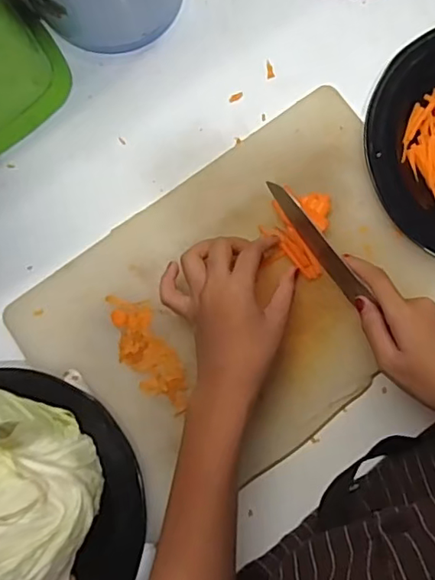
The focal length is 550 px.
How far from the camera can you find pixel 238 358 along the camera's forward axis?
406mm

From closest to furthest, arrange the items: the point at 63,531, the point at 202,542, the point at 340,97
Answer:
the point at 202,542
the point at 63,531
the point at 340,97

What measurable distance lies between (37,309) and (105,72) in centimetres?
22.3

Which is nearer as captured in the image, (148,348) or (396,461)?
(396,461)

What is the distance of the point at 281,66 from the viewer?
1.613 ft

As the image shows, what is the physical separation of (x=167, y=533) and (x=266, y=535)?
101mm

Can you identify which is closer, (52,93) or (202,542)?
(202,542)

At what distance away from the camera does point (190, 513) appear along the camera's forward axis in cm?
39.4

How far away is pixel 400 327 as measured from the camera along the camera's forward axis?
1.267 ft

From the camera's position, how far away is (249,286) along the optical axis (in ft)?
1.34

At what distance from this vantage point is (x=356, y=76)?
0.48 metres

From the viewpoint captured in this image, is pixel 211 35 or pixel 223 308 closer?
pixel 223 308

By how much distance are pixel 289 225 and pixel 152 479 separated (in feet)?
0.77

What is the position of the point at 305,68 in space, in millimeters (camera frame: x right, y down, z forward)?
(84, -209, 488)

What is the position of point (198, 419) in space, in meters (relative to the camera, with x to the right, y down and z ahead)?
(-0.009, 0.088, 0.409)

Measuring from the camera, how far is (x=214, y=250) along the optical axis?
1.431ft

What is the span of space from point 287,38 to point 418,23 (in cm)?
12.7

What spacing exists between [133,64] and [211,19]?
8.5 cm

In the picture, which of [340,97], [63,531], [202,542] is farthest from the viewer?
[340,97]

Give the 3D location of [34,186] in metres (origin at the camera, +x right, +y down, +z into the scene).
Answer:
(-0.160, -0.098, 0.519)

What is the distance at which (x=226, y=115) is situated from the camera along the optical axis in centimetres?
49.7

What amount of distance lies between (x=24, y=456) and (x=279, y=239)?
0.25m

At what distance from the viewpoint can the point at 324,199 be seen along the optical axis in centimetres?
46.1
